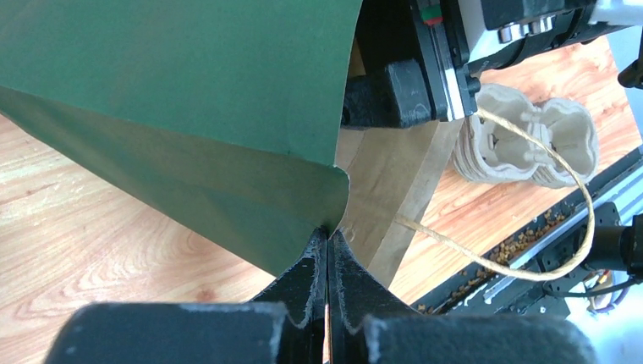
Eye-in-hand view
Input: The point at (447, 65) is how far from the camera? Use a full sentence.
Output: From the look of it, the point at (447, 65) is 5.0 in from the camera.
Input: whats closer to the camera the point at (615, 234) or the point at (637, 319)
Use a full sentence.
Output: Between the point at (615, 234) and the point at (637, 319), the lens is nearest to the point at (615, 234).
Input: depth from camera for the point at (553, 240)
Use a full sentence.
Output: The point at (553, 240) is at a depth of 20.1 in.
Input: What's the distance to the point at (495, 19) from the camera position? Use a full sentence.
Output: In camera coordinates, the point at (495, 19) has a depth of 4.2 in.
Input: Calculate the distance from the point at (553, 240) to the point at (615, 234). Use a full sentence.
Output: The straight-line distance between the point at (553, 240) and the point at (615, 234) is 2.9 in.
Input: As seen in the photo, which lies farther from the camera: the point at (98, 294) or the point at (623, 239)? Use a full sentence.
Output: Between the point at (98, 294) and the point at (623, 239), the object deeper in the scene is the point at (623, 239).
